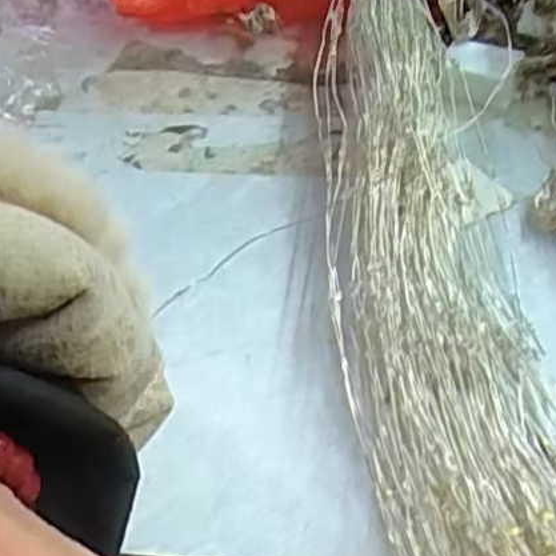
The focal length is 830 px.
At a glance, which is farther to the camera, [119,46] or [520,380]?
[119,46]

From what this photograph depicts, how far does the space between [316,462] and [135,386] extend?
0.056m

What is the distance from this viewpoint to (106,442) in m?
0.133

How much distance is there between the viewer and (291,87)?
11.22 inches

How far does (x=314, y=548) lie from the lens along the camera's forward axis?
0.177m

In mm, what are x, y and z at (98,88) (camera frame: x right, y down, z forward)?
(-66, -69, 300)

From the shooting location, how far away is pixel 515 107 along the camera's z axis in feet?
0.869

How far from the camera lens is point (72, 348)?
0.139m

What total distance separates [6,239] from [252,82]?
17.5 centimetres

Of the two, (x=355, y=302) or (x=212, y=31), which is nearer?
(x=355, y=302)

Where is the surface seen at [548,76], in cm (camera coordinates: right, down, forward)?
(8.7, -6.5, 26.4)

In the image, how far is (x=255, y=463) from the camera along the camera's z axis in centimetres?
19.3

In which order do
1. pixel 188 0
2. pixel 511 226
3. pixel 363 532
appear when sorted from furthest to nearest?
pixel 188 0, pixel 511 226, pixel 363 532

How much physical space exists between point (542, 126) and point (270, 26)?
99 millimetres

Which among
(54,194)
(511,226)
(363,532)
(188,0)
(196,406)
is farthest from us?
(188,0)

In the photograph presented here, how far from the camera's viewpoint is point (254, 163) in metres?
0.261

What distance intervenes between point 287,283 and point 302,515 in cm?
6.6

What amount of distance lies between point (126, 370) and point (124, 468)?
1.7cm

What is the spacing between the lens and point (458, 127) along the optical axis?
241 millimetres

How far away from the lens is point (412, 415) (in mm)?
175

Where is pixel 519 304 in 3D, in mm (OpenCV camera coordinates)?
(62, 7, 212)

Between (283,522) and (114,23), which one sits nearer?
(283,522)

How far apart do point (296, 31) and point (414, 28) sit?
2.98 inches
